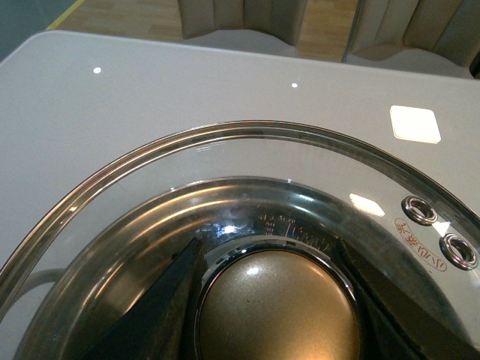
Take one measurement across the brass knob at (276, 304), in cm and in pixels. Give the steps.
Physical span: about 4.0 cm
Edges: (203, 304), (355, 304)
Apparent span = 355 - 203 = 152 px
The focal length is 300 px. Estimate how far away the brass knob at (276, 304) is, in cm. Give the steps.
Distance from the camera = focal length * physical span / apparent span = 300 * 4.0 / 152 = 7.9 cm
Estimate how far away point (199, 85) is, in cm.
50.5
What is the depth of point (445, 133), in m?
0.440
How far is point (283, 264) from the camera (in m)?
0.083
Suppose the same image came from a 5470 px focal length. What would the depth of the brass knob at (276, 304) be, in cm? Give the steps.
Distance from the camera = focal length * physical span / apparent span = 5470 * 4.0 / 152 = 143.9 cm
